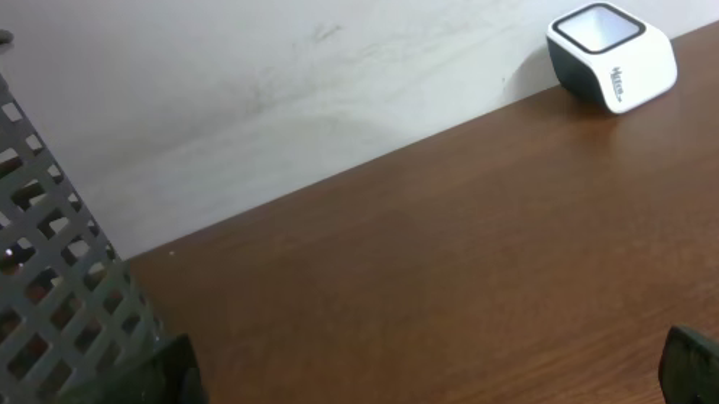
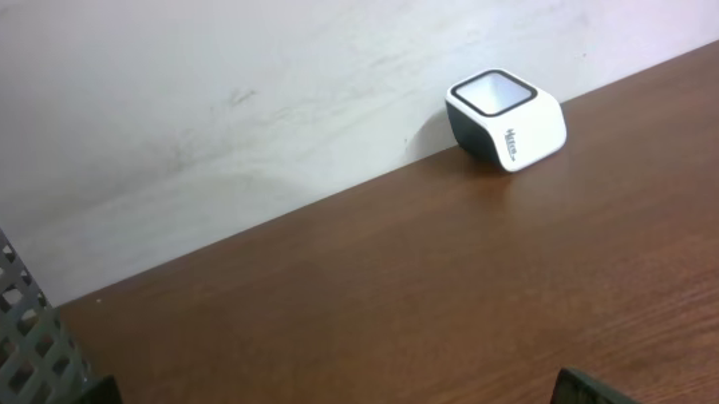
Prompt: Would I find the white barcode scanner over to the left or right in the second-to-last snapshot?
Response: right

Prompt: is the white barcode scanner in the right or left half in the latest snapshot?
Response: right

